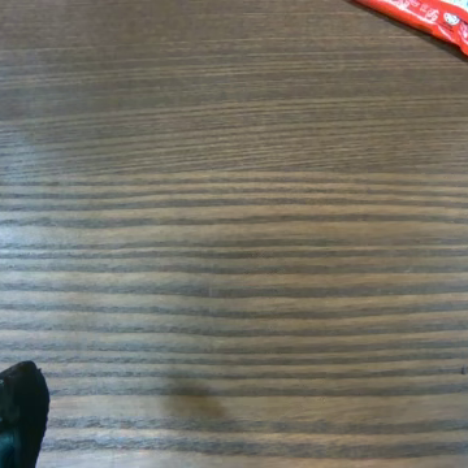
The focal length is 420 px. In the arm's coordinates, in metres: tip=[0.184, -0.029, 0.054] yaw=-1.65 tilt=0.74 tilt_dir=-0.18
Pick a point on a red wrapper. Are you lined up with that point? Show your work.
Red wrapper: at (456, 20)
Where the gripper would land if lowered vertically: (267, 372)
Error right in the picture ≈ 0.088 m
Error up in the picture ≈ 0.164 m
Picture right, in the arm's axes = (cos(yaw), sin(yaw)) = (cos(-1.65), sin(-1.65)) = (-0.079, -0.997)
Picture up, in the arm's axes = (-sin(yaw), cos(yaw)) = (0.997, -0.079)
Move = error right × picture right + error up × picture up = 0.088 × (-0.079, -0.997) + 0.164 × (0.997, -0.079) = (0.157, -0.101) m
New position = tip + move = (0.184, -0.029) + (0.157, -0.101) = (0.341, -0.130) m
Length of the move = √(0.157² + (-0.101)²) = 0.187 m
Lined up (within 0.02 m)? 0.187 ≥ 0.02, so no
